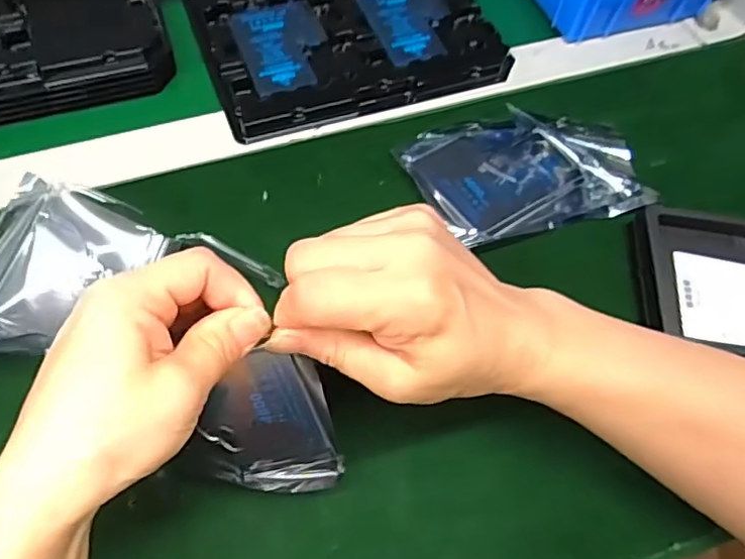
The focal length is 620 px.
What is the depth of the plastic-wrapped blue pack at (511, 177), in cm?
40.2
